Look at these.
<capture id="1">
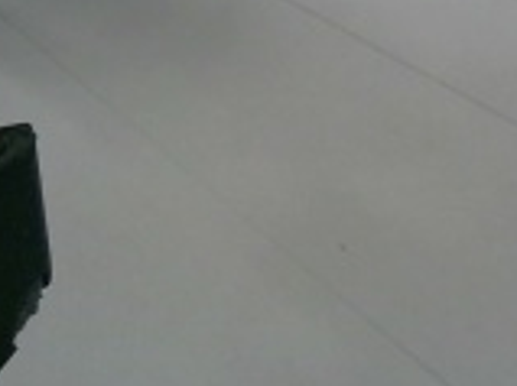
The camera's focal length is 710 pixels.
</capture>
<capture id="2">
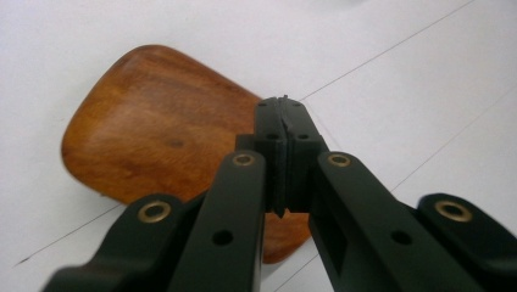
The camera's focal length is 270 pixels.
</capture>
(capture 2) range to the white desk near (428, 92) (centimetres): 22.5
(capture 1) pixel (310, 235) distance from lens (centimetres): 25.4
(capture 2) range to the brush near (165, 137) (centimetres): 12.2
